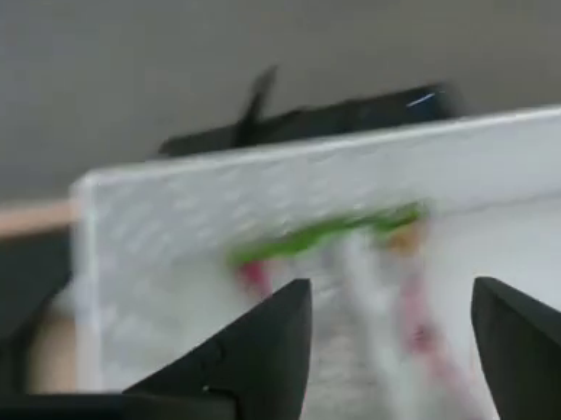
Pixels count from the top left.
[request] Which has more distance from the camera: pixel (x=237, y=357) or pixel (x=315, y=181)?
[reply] pixel (x=315, y=181)
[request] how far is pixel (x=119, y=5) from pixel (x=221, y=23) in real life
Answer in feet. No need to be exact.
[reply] 1
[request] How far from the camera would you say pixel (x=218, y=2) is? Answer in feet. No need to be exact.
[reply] 5
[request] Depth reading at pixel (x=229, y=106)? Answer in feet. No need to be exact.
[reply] 5
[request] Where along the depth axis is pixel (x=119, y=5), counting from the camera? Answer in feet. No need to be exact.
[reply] 5
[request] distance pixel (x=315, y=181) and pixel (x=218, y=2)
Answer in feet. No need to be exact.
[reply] 5
